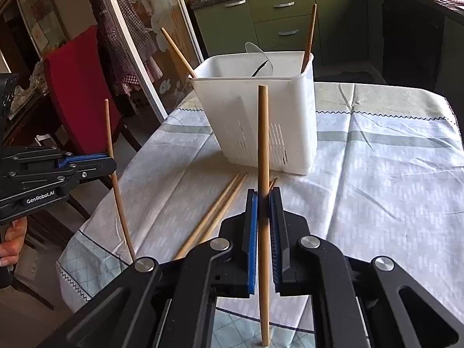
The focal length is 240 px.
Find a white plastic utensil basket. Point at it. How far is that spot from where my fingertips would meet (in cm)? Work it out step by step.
Where the fingertips would meet: at (261, 205), depth ≈ 12.9 cm
White plastic utensil basket: at (225, 89), depth ≈ 25.8 cm
Forward = object depth - fingertip depth = 25.8 - 12.9 = 12.9 cm
Right of the fingertips ≈ -3.8 cm
Down from the fingertips ≈ -9.2 cm
Distance = sqrt(forward^2 + right^2 + down^2) = sqrt(12.9^2 + (-3.8)^2 + (-9.2)^2) = 16.3 cm
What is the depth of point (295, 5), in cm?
146.8
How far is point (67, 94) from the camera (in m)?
0.736
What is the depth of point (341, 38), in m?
1.625
